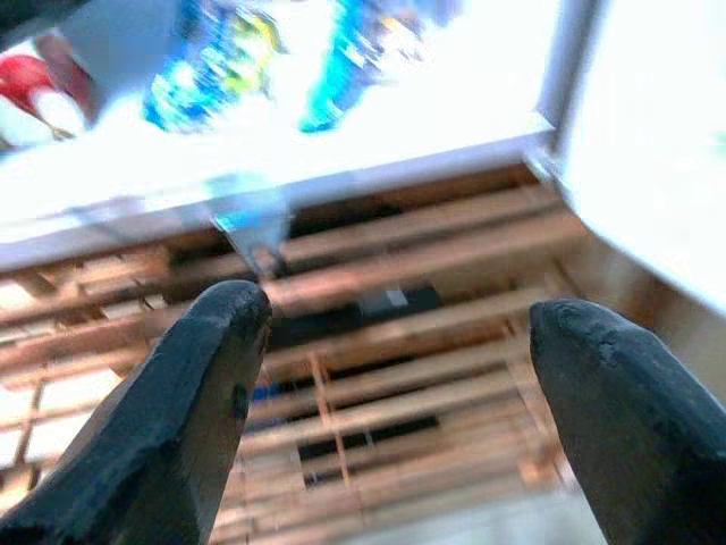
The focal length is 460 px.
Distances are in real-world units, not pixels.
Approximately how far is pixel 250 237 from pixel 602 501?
23.1 cm

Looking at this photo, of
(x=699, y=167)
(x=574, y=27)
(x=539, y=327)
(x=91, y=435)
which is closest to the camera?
(x=91, y=435)

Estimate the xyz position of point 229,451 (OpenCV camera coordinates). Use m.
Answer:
(-0.023, 0.031, 0.078)

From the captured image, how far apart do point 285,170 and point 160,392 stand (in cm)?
21.2

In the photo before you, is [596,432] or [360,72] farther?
[360,72]

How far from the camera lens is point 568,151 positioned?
0.269 meters

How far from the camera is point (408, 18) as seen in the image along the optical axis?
30.6 cm

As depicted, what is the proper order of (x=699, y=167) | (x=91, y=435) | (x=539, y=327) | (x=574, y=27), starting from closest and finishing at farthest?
1. (x=91, y=435)
2. (x=539, y=327)
3. (x=699, y=167)
4. (x=574, y=27)

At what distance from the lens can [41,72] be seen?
262 mm

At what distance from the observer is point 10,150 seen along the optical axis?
28.7 cm

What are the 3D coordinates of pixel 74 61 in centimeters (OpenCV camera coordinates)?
(-18.3, -12.9, 28.7)

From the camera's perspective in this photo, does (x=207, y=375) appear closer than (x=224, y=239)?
Yes

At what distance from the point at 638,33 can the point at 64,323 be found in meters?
0.317

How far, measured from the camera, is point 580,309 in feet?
0.278

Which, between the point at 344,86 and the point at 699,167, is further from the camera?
the point at 344,86

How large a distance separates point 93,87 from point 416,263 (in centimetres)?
24.1

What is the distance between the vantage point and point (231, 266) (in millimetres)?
266

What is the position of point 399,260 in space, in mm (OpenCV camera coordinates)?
(20, -4, 261)

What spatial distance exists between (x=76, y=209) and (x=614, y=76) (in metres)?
0.288

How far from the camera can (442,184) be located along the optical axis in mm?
294

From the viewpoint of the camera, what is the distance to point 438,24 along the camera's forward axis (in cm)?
31.1

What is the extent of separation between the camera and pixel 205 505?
69 millimetres

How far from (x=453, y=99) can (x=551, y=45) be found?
59 millimetres
